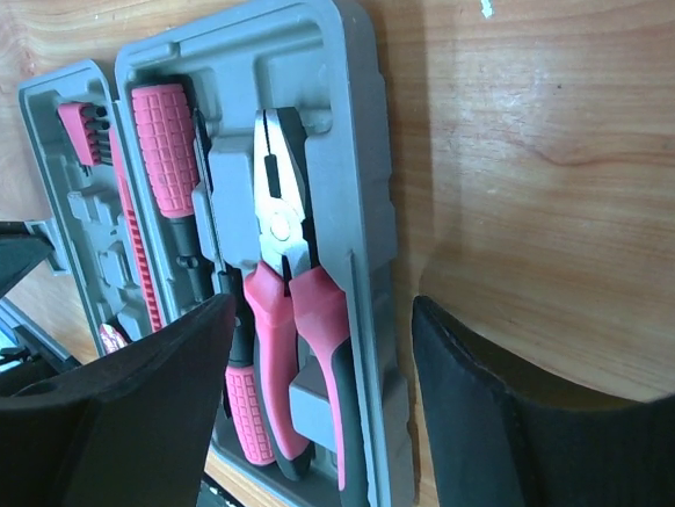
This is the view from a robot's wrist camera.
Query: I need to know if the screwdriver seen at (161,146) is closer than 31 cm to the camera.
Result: Yes.
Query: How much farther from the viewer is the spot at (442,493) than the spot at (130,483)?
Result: 3.0 cm.
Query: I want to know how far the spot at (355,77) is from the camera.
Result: 11.4 cm.
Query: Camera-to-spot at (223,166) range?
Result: 16.2 cm.
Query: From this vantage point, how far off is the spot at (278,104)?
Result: 15.1 cm.
